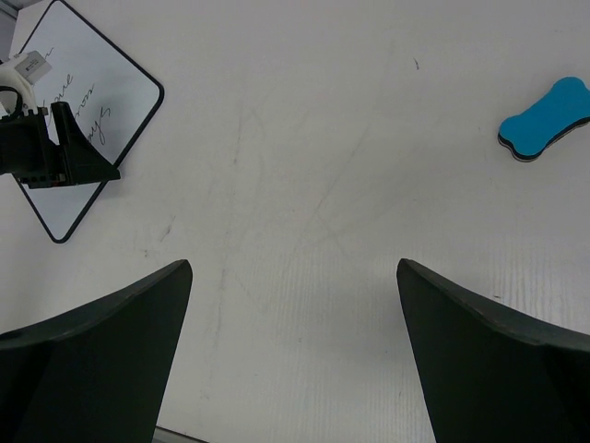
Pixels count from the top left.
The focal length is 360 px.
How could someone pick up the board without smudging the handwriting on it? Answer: Hold it by its edges
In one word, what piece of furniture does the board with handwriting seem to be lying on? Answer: Table
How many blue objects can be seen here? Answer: There is one blue object.
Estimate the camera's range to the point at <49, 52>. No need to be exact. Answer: Estimated at 672 millimetres.
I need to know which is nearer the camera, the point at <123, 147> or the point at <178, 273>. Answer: The point at <178, 273> sits closer.
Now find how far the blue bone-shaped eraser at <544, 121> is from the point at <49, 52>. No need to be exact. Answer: I'd say 807 millimetres.
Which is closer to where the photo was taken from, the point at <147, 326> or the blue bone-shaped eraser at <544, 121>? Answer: The point at <147, 326>, by the look of it.
